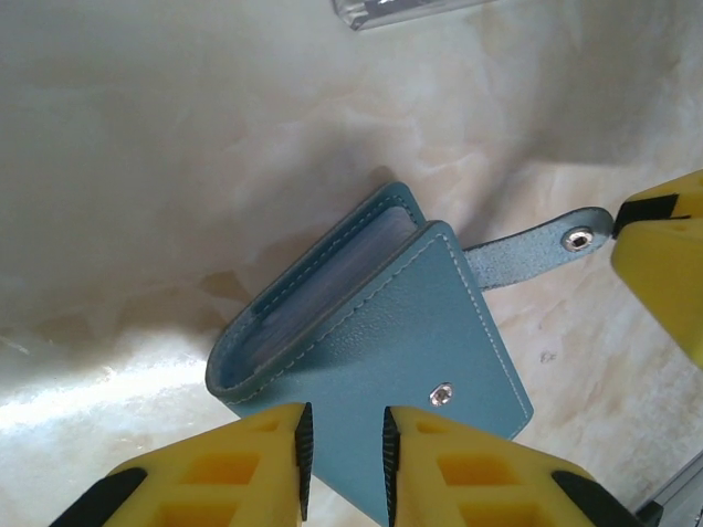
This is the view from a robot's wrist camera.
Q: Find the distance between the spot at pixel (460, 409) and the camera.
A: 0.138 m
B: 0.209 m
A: A
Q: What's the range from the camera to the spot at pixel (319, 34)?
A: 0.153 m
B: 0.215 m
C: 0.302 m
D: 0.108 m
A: D
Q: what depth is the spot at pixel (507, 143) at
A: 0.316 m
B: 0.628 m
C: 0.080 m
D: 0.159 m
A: D
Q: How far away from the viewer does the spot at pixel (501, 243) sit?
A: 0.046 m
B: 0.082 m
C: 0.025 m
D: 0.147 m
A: D
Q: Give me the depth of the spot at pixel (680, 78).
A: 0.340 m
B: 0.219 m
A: B
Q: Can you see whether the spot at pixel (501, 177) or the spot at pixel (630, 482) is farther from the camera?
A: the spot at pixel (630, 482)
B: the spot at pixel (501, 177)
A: A
